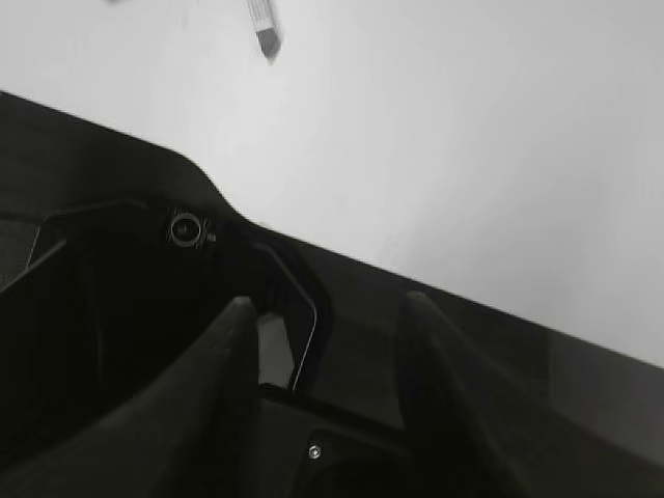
**Question:** Give me the range from the camera to the point at (524, 214). In mm, please.
**Answer:** 281

**Question:** So how far away from us is the point at (637, 221) in this picture (mm)?
**Answer:** 280

**Question:** Distance of the point at (637, 221) relative to the point at (170, 169) (mm)?
**Answer:** 258

